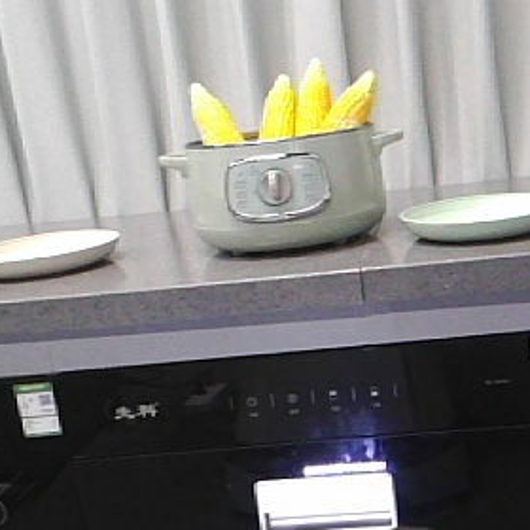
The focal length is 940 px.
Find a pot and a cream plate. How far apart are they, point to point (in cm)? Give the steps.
Pot: at (309, 190), depth ≈ 115.0 cm
Cream plate: at (472, 218), depth ≈ 117.6 cm
Offset across the image ≈ 20.4 cm
Depth offset = 117.6 − 115.0 = 2.6 cm
Distance = √(offset across the image² + depth offset²) = √(20.4² + 2.6²) = 20.6 cm
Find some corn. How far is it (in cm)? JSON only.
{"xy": [216, 123], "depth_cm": 129.5}
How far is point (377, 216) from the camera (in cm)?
124.5
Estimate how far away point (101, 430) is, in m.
1.095
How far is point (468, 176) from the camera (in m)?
1.658
